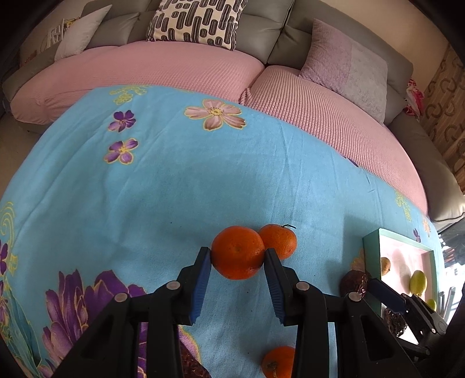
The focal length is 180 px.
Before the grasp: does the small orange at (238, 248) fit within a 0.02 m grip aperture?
no
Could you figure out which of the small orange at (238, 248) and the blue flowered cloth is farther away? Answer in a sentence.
The farther one is the blue flowered cloth.
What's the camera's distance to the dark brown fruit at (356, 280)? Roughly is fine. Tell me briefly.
0.14 m, roughly.
